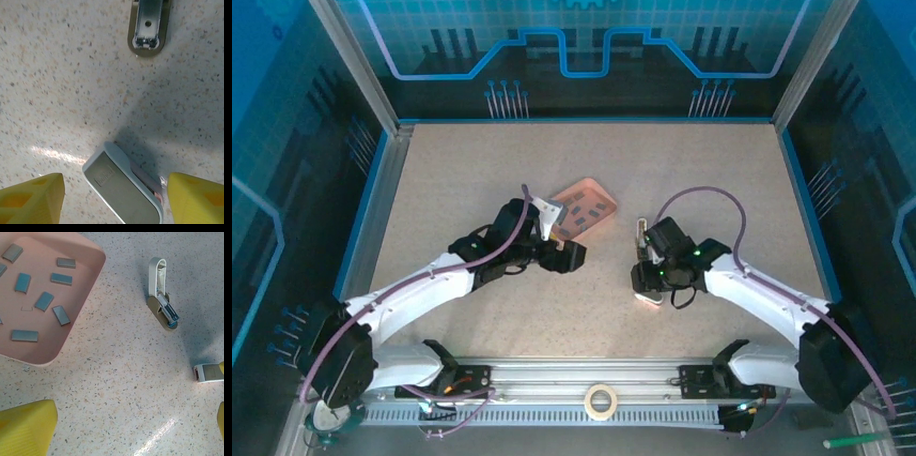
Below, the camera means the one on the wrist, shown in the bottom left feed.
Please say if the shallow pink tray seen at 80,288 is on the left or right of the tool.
Left.

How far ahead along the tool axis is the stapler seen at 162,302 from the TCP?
Around 219 millimetres.

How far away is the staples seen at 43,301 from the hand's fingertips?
Around 203 millimetres.

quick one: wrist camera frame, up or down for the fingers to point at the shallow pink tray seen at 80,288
Up.

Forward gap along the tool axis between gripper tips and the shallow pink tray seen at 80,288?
Around 202 millimetres.

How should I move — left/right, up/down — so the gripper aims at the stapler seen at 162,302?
Right 39 millimetres, up 1 millimetre.

